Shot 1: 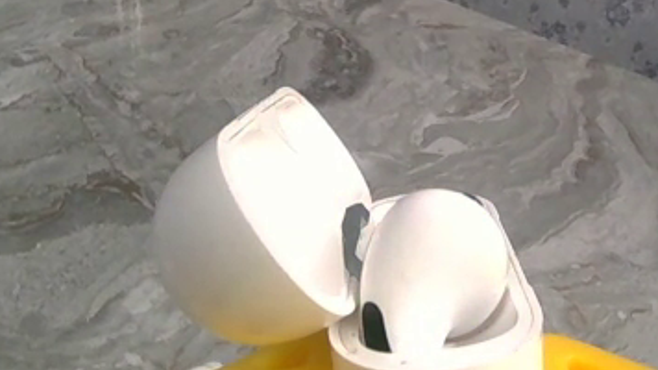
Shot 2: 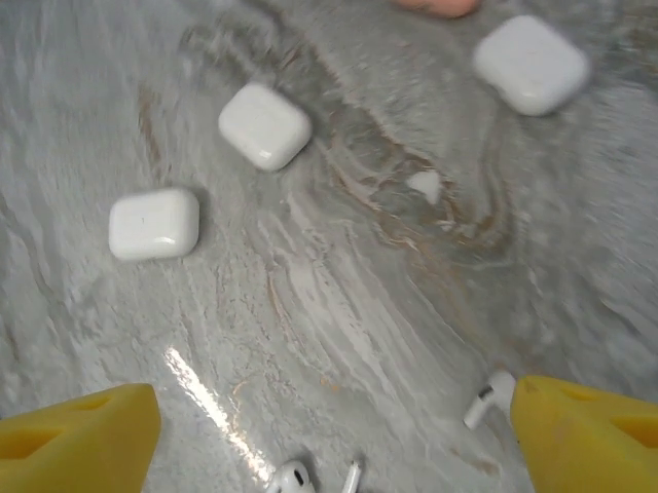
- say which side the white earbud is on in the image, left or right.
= right
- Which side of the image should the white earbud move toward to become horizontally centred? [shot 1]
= left
